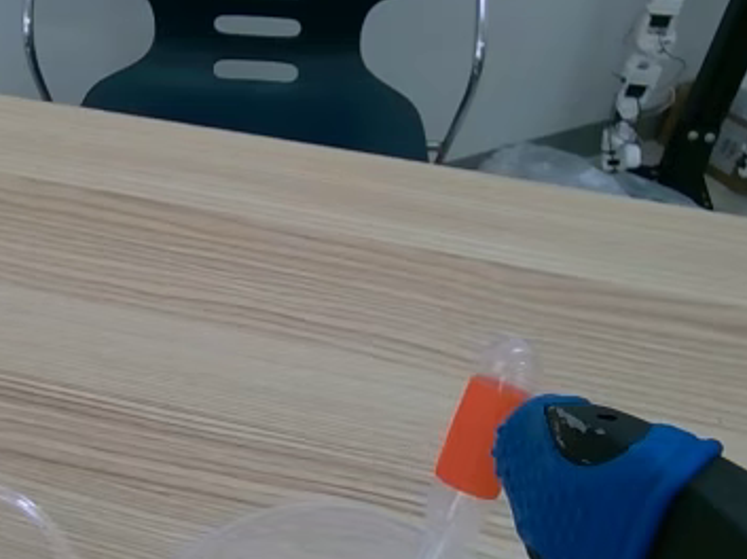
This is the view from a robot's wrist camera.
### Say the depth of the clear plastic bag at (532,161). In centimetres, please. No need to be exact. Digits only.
149

